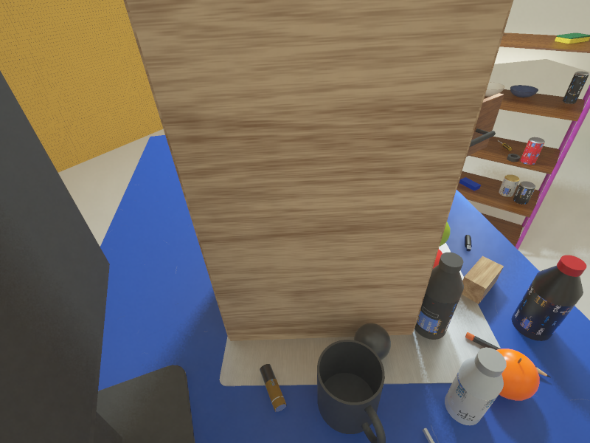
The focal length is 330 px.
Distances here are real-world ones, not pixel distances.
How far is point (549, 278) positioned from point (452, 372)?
0.198m

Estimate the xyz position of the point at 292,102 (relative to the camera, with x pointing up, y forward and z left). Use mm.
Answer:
(113, 311, 2)

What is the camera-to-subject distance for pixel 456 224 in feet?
2.529

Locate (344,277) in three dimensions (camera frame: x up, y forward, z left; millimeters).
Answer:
(-80, 464, -70)

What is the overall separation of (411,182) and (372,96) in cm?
11.1

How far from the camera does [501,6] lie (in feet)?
0.870

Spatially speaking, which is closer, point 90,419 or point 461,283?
point 90,419

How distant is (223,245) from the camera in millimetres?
424

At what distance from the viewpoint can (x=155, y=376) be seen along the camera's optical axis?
509 millimetres

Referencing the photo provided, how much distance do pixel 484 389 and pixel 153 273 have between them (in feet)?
2.012

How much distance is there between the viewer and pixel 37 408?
0.898 feet

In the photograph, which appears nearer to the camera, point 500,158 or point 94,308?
point 94,308

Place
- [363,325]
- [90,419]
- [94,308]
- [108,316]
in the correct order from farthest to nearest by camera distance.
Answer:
[108,316], [363,325], [94,308], [90,419]

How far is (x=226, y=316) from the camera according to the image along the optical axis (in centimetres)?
51.7

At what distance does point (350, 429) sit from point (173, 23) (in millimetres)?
494

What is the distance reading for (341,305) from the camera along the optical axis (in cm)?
50.2

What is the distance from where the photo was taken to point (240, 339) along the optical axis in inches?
21.92
